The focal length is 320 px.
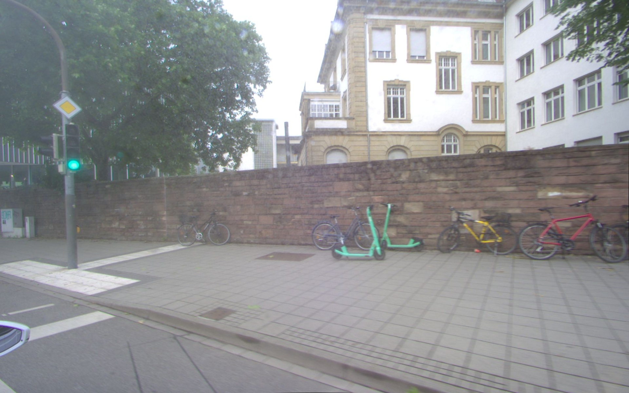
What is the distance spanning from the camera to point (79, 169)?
7.81 meters

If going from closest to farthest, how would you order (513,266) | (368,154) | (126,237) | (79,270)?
1. (513,266)
2. (79,270)
3. (126,237)
4. (368,154)

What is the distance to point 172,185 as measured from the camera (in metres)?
11.5

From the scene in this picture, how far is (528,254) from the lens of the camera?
6.36 metres

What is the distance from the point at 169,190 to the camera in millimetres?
11558

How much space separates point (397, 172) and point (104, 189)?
1175 centimetres

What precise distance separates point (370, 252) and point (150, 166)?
1309 cm

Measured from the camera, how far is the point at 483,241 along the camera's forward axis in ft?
23.8

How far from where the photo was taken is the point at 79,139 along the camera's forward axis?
7785mm

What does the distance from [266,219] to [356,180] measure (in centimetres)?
306

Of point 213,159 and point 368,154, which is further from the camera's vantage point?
point 368,154

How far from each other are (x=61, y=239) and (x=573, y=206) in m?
17.5

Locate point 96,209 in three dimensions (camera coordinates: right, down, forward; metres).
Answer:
(-9.04, 0.29, 13.33)

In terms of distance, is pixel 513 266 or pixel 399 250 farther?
pixel 399 250

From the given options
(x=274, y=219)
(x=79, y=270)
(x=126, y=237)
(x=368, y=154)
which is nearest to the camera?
(x=79, y=270)

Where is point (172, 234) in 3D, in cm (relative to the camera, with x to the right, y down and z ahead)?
(-511, 109, 1153)

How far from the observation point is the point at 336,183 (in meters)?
8.96

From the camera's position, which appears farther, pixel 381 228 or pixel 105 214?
pixel 105 214

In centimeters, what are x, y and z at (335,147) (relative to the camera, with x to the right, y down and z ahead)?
(151, -384, 2355)

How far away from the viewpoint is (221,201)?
10.6 meters

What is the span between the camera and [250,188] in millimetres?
10131

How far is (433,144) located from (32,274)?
922 inches

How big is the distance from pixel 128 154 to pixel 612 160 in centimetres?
1918
